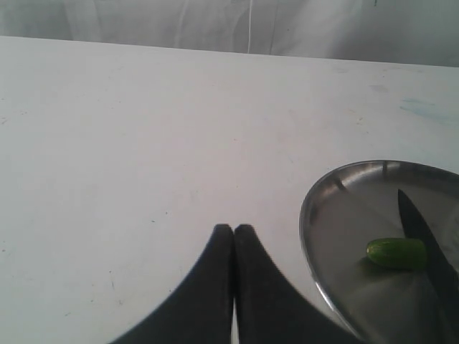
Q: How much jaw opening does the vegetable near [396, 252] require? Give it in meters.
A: About 0.026 meters.
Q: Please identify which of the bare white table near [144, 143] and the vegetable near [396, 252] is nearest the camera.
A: The vegetable.
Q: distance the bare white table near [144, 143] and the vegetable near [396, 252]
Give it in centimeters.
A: About 29.4 centimeters.
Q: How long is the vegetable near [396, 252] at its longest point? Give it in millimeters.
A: About 49 millimeters.
